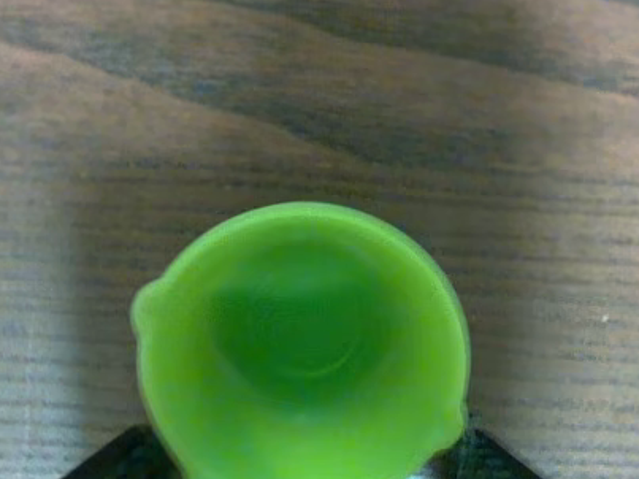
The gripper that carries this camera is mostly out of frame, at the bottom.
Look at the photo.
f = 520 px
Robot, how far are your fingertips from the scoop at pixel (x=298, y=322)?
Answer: It's 0.026 meters.
